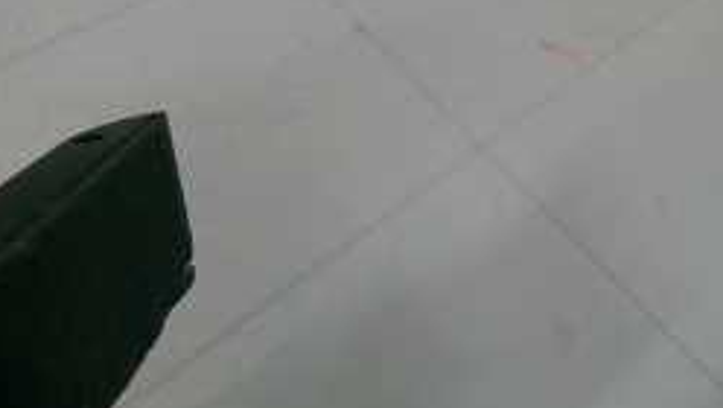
1. How far away does the spot at column 692, row 304 sit from the point where this was shot?
about 13.8 centimetres
2. Camera-to-spot at column 141, row 59 range?
about 17.2 centimetres
3. Tell me the distance from the viewpoint to the spot at column 109, row 62.
about 17.2 centimetres
4. Which is more close to camera, the spot at column 660, row 237 or the spot at column 199, row 18?
the spot at column 660, row 237
5. Tell me the distance between the camera and the spot at column 255, row 298.
about 14.2 centimetres
6. Distance of the spot at column 83, row 71 from the lens?
about 17.1 centimetres
